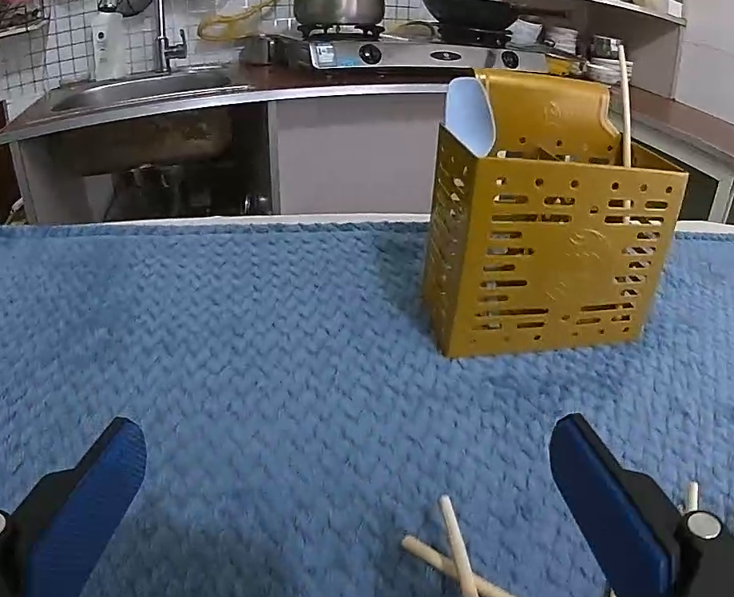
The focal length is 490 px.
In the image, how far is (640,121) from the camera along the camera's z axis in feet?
3.536

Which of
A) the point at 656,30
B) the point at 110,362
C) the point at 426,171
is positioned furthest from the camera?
the point at 656,30

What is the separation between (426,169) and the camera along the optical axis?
4.207 ft

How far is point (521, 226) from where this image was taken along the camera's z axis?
25.7 cm

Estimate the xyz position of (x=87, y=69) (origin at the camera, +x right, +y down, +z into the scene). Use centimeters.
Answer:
(-85.0, -69.7, 121.5)

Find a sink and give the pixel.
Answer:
(138, 91)

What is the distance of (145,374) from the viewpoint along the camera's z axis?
0.275 m

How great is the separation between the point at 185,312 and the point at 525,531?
256 mm

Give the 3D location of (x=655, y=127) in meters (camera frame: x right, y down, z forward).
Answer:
(0.733, -0.422, 1.038)

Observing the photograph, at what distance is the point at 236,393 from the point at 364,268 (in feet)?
0.517

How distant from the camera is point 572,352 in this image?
31.1 centimetres

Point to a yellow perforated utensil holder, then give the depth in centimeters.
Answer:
(553,247), 26.7 centimeters

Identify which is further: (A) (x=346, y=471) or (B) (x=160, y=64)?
(B) (x=160, y=64)

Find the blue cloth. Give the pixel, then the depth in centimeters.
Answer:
[186, 351], 29.6 centimeters

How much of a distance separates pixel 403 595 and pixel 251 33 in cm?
152.2

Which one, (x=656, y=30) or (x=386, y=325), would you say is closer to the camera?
(x=386, y=325)

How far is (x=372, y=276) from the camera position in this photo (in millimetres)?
376

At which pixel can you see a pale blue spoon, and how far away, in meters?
[467,121], 0.285 meters

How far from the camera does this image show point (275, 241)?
0.414 metres

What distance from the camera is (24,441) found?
218mm

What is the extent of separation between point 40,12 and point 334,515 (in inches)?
61.45
